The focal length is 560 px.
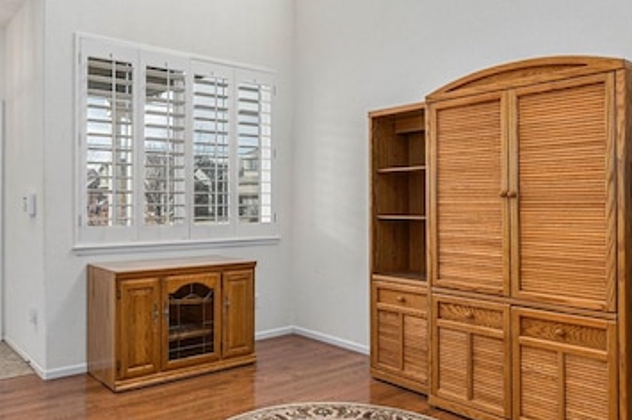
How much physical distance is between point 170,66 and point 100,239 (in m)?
1.49

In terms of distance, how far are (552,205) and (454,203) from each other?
1.94 ft

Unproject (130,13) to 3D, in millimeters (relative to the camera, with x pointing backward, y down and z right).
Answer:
(-4273, -1542, -1456)

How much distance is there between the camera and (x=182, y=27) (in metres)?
4.57

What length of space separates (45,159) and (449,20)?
3.08m

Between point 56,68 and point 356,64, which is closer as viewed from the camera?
point 56,68

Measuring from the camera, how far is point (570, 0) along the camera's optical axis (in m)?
3.51

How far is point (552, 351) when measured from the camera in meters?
3.04

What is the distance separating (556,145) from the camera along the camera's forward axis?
3.01 m

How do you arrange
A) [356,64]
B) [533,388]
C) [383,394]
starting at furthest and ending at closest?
1. [356,64]
2. [383,394]
3. [533,388]

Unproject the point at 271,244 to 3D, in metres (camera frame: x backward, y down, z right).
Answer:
(-5.26, 0.32, -0.43)

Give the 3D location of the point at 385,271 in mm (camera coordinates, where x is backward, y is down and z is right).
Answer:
(-4232, 448, 497)

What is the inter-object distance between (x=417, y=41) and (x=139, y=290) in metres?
2.76

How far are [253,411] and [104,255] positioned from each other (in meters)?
1.69

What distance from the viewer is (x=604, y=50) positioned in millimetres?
3370

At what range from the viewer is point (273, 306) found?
5301mm

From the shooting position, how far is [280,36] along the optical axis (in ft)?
17.4

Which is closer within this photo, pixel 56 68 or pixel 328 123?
pixel 56 68

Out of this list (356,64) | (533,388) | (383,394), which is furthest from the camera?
(356,64)

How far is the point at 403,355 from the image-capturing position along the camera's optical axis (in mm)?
3939

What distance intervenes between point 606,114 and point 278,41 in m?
3.23

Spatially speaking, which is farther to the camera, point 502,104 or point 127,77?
point 127,77

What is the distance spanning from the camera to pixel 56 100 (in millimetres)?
3916
